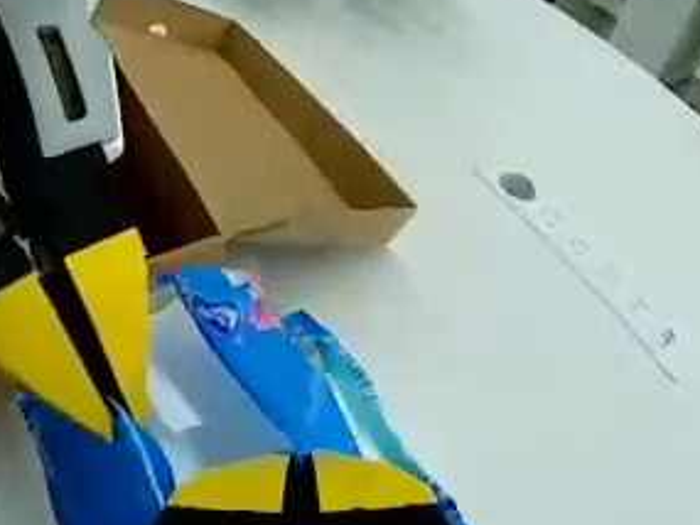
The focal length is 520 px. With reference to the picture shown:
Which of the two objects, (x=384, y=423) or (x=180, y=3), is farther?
(x=180, y=3)

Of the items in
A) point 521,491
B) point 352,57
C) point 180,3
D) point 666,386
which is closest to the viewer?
point 521,491

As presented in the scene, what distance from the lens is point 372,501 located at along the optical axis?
0.086 meters

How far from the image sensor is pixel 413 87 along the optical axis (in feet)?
1.861

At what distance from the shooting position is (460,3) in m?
0.784

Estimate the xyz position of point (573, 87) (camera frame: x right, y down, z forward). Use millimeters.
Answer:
(330, -247, 673)

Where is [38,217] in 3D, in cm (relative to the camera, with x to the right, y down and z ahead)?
(-7.1, -1.0, 10.3)

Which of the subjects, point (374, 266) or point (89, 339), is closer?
point (89, 339)

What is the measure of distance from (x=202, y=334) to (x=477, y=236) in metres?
0.323

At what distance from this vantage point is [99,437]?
112 millimetres

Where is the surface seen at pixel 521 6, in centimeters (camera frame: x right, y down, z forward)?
(33.7, -47.8, 85.9)

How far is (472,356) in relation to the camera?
14.06 inches

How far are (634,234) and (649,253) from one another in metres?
0.027

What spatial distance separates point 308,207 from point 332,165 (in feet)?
0.229

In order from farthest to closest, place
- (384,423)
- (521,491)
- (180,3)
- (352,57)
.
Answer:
1. (352,57)
2. (180,3)
3. (521,491)
4. (384,423)

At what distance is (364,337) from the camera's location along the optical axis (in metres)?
0.349

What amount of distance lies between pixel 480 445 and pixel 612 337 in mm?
167

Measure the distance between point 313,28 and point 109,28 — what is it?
0.301m

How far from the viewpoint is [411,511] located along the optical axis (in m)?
0.082

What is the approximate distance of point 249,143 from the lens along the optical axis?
1.234 ft

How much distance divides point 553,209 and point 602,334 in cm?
14.3

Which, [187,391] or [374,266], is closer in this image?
[187,391]

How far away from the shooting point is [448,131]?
0.524 metres
